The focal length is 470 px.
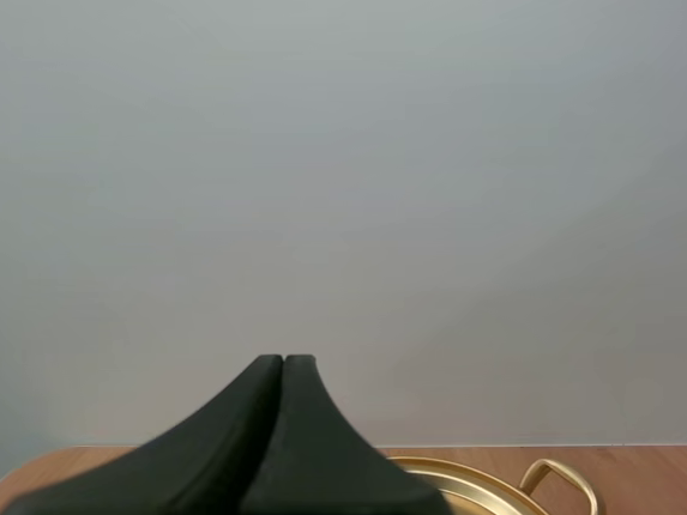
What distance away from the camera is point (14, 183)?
39.9 centimetres

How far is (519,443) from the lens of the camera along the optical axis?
0.445 meters

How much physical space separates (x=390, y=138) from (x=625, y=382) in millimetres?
307

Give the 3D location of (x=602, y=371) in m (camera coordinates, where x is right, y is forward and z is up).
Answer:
(0.234, 0.422, -0.104)

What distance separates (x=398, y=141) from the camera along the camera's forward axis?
0.373 m

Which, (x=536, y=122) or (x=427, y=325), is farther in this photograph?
(x=427, y=325)

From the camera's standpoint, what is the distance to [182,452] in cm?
6.7

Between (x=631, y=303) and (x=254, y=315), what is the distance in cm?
33.0

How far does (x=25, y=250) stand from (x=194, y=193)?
17.2cm

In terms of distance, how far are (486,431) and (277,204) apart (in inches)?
11.41

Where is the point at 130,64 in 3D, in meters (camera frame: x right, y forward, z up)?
(-0.170, 0.366, 0.154)

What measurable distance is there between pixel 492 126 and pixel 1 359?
0.507 m

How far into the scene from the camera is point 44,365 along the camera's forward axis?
0.453 m

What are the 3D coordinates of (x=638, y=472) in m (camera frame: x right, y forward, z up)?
(0.241, 0.381, -0.176)

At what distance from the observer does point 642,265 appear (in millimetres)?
393

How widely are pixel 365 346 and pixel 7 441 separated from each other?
393 mm

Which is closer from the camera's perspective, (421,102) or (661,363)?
(421,102)

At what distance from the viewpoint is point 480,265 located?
40.0 cm

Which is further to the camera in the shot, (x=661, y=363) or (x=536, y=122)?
(x=661, y=363)

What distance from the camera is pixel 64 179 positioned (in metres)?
0.395

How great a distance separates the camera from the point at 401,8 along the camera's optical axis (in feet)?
1.137
